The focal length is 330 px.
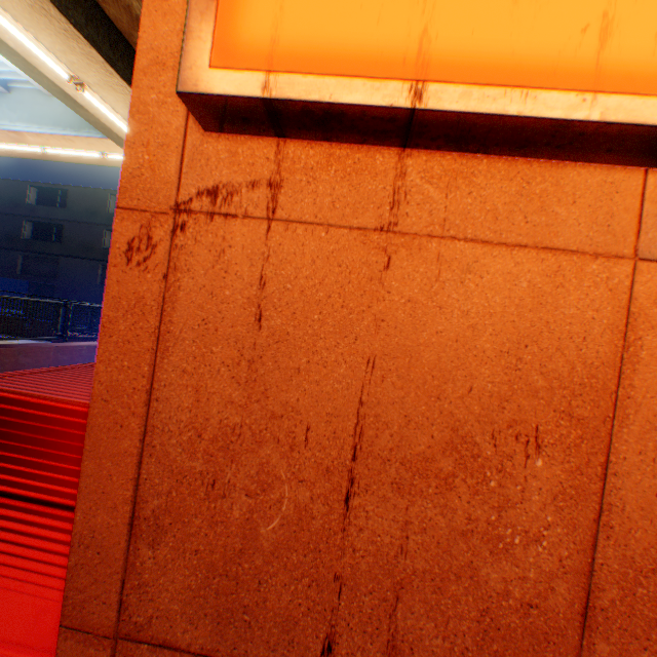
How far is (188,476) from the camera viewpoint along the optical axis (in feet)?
3.69

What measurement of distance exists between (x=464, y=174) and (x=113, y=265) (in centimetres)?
123

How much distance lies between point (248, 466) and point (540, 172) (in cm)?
134

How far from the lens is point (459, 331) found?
3.44 ft

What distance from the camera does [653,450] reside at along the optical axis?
3.26 feet

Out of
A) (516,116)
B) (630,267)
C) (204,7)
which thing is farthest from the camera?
(630,267)

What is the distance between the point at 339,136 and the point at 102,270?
33.3m

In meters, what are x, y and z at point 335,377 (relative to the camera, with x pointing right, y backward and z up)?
(0.02, -1.08, -0.16)

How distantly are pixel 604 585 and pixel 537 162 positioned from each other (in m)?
1.32

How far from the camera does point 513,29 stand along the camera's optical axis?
2.81 feet

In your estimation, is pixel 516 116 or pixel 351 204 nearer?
pixel 516 116

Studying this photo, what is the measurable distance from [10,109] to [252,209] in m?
16.1

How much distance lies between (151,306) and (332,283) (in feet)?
2.08

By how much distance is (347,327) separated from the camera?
1.08 meters

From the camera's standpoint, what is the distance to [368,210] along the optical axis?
3.54 feet

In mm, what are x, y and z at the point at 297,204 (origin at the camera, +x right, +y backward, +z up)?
(-105, -1102, 415)

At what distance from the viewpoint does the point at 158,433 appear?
1136 millimetres

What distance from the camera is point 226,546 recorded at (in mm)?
1109

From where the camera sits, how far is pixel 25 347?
8.52 meters

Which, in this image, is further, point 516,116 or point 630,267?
point 630,267

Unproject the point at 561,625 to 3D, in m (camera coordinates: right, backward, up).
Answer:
(0.72, -1.01, -0.91)

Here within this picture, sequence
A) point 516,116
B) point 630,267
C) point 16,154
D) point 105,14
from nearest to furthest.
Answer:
point 516,116 → point 630,267 → point 105,14 → point 16,154
